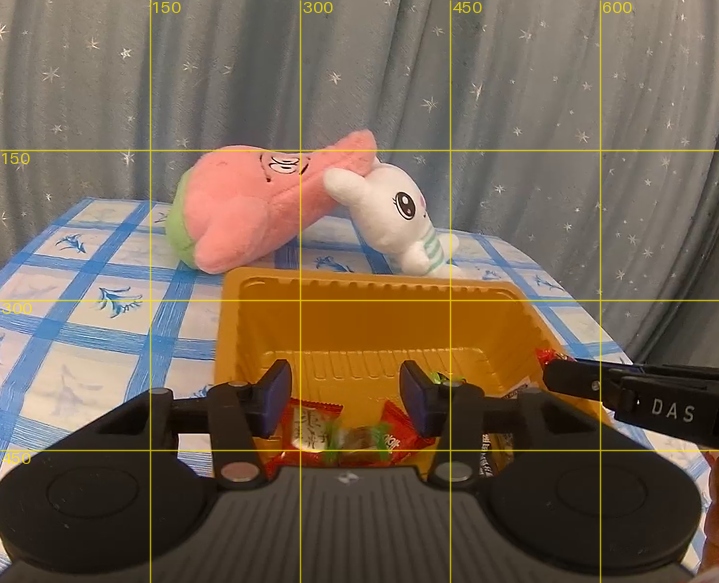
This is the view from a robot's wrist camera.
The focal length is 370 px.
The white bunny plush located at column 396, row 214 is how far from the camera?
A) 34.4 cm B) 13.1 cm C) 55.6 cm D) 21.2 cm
A
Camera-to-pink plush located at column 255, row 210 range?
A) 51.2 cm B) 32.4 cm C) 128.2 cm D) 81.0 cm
B
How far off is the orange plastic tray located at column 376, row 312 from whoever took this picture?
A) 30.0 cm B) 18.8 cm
A
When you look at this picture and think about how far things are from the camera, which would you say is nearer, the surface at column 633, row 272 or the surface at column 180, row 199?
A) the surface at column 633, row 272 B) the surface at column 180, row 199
B
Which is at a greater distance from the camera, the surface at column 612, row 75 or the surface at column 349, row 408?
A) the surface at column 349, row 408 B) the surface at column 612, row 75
B
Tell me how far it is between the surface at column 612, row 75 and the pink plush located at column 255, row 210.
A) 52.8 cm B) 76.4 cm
B
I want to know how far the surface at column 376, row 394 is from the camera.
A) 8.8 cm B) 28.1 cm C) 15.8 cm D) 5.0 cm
B
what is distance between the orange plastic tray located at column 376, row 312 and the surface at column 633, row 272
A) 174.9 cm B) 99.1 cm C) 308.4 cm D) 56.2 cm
B
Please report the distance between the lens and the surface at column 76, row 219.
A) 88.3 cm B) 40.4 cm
B
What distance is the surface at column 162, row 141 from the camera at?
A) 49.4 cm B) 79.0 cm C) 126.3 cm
A
